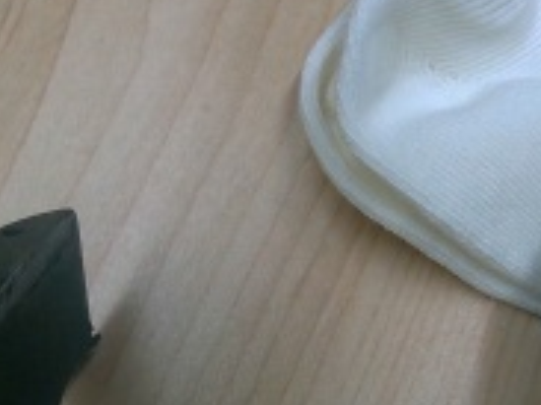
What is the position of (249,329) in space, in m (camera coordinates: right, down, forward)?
(-0.003, 0.021, 0.102)

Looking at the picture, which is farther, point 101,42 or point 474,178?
point 101,42

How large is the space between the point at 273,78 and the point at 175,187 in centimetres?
3.0

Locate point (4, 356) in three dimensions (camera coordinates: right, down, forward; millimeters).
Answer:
(-27, 15, 64)

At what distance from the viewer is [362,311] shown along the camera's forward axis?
0.103m

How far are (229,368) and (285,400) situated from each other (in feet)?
0.034

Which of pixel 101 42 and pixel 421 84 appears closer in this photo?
pixel 421 84

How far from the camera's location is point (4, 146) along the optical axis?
12.2 centimetres

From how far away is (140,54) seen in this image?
131mm

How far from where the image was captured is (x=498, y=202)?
9.6cm

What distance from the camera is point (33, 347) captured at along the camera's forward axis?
0.070 meters

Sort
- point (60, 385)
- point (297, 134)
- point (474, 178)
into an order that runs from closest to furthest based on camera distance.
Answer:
point (60, 385)
point (474, 178)
point (297, 134)

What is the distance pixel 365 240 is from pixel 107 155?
5.0cm

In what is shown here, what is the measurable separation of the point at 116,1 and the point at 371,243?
75mm

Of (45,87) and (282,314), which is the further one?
(45,87)

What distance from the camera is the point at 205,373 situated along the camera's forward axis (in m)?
0.099

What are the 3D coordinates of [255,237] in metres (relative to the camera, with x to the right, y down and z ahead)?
(-0.003, 0.006, 0.110)

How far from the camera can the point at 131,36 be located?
13.3 cm

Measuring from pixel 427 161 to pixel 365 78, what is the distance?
1.7cm

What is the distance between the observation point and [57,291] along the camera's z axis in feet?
0.257

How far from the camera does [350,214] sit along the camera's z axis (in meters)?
0.111

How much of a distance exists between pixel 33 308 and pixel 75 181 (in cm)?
5.0

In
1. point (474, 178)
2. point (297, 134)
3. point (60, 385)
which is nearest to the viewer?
point (60, 385)
